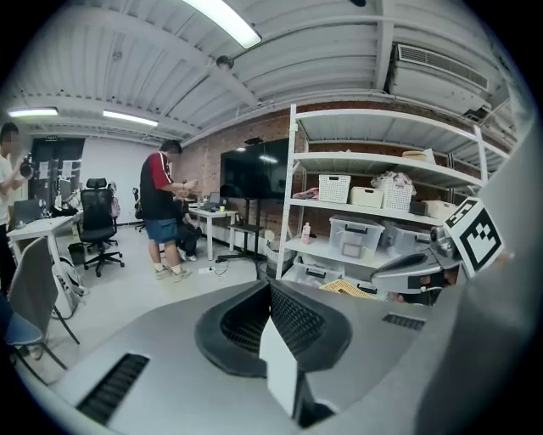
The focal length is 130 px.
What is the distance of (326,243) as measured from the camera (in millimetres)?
1318

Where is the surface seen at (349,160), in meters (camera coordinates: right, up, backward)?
(0.666, 0.495, -0.915)

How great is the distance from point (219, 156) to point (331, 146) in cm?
219.9

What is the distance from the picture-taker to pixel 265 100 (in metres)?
1.891

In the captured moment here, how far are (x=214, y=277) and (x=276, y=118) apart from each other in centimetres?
258.3

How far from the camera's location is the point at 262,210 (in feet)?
6.967

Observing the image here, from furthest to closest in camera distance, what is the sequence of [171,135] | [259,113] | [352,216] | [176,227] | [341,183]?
[171,135] → [259,113] → [352,216] → [176,227] → [341,183]

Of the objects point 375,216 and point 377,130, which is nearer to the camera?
point 377,130

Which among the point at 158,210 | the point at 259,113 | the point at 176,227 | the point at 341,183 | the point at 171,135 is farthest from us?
the point at 171,135

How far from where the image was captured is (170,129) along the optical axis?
2.608 metres

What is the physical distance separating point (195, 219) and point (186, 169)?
162.3 cm

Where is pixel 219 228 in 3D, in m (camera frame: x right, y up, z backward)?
(-1.104, -0.212, -2.649)

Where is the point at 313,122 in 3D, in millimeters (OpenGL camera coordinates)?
(448, 1004, -1109)

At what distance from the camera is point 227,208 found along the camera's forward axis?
243.2 cm

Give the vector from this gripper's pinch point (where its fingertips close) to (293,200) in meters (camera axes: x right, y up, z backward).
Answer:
(0.209, 0.221, -1.046)

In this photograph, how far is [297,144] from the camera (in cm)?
171.0

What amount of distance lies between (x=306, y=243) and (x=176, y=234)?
4.579 feet

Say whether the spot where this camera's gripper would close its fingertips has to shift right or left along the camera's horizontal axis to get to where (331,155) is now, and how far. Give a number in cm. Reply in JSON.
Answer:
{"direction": "right", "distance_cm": 50.0}

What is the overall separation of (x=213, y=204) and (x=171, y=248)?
1091mm

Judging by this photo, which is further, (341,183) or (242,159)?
(242,159)

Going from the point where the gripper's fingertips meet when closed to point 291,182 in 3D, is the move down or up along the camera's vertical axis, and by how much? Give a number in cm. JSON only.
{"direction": "up", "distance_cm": 40.0}

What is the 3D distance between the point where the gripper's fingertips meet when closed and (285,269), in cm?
164.2

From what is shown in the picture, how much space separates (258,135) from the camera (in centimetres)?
199.3

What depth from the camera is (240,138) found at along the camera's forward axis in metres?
2.182

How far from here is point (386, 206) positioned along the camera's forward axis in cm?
81.8

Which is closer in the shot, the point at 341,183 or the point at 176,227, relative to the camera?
the point at 341,183

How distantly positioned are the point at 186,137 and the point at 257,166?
3.477 metres
